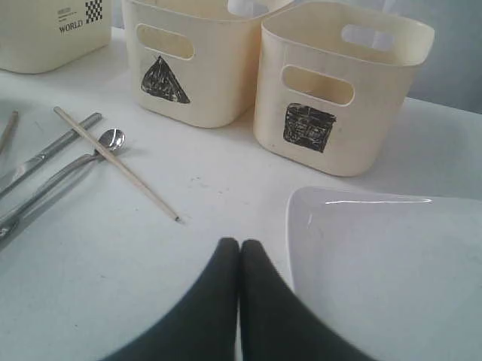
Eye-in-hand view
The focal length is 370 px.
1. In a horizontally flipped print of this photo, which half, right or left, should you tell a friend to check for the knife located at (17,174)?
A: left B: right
B
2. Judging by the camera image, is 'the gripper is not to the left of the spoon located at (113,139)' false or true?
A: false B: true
B
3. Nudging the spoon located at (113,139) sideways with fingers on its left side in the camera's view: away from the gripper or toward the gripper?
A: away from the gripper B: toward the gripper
B
